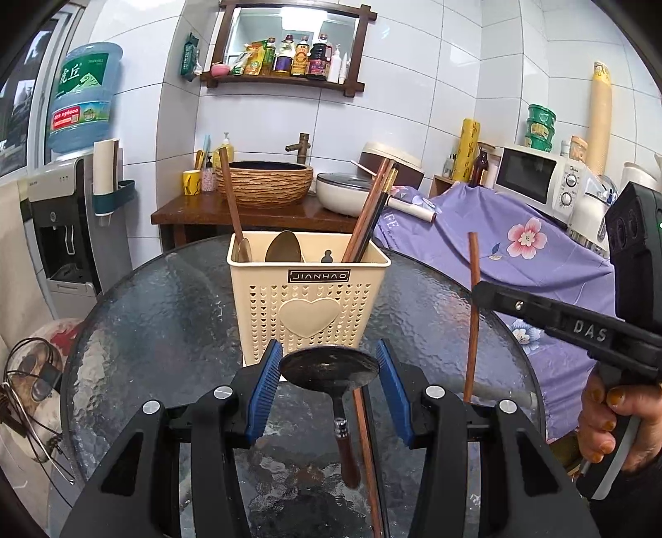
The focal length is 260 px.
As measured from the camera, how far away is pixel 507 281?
2.172ft

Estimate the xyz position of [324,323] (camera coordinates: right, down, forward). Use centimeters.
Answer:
(-0.7, 4.3, 24.1)

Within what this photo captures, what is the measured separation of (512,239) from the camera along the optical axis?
2.388ft

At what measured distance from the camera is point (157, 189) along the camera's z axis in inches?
28.63

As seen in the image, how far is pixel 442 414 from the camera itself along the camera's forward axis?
0.213 ft

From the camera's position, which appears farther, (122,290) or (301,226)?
(301,226)

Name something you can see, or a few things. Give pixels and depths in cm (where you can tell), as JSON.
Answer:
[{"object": "cream utensil holder", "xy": [308, 302], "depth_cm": 22.2}, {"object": "metal spoon", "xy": [330, 370], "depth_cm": 10.8}, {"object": "round glass table", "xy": [166, 314]}]

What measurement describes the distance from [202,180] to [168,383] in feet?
3.251

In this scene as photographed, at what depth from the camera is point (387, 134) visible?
112.6 centimetres

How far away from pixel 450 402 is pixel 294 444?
0.657 feet

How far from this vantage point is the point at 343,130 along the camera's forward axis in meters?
1.088

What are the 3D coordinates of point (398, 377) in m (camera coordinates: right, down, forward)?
(0.025, 0.037, 0.088)

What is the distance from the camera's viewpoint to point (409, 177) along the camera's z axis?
1016 mm

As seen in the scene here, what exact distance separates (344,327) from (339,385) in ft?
0.480

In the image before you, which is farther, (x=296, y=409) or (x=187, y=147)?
(x=187, y=147)

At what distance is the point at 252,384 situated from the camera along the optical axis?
0.273ft

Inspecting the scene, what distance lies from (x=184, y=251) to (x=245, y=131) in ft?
2.669

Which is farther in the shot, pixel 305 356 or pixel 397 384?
pixel 305 356
